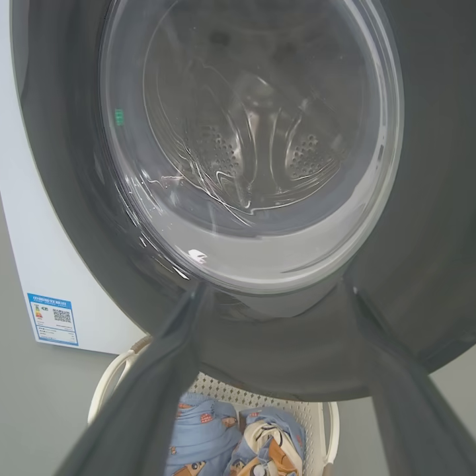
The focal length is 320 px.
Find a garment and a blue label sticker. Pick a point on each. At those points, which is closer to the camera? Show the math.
Garment: at (270, 450), depth ≈ 43.0 cm
Blue label sticker: at (53, 316), depth ≈ 51.3 cm
Depths: 43.0 < 51.3
Closer to the camera: garment
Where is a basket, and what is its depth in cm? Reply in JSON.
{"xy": [308, 412], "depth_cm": 49.0}
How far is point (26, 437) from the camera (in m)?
0.445
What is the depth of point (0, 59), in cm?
31.6
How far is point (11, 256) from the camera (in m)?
0.720
